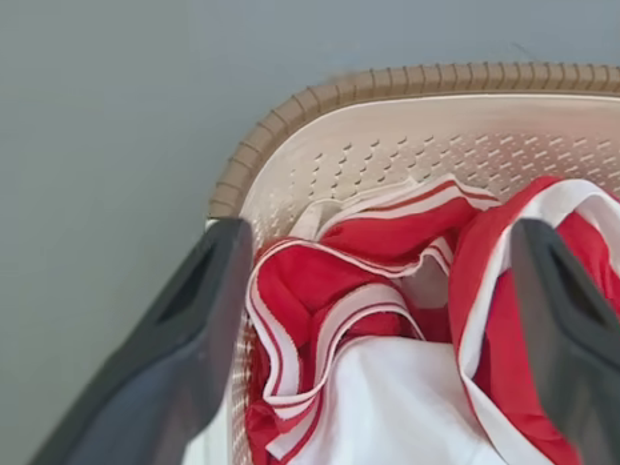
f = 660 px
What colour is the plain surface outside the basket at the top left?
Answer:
Grey
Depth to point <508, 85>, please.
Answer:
24.8 centimetres
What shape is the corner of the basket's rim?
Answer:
The corner of the rim is rounded.
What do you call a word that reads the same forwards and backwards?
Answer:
A word that reads the same both ways is called a palindrome.
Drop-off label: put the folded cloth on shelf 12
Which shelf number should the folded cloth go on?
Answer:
Shelf 12
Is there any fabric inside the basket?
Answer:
Yes, there is.
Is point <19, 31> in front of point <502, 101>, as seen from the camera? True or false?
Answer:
false
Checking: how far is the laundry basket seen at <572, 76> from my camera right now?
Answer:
25.1 centimetres
